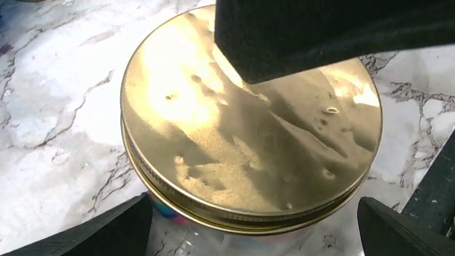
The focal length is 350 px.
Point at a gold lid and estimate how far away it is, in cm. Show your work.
Position in the image: (261, 158)
Endpoints: (123, 83), (366, 173)
Size in the image = sqrt((366 - 123)^2 + (173 - 83)^2) = 259 px
Actual size: about 7.6 cm
Depth = focal length * actual size / size in the image = 350 * 7.6 / 259 = 10.3 cm
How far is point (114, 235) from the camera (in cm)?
11.4
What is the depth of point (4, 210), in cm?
14.4
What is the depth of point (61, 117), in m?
0.167
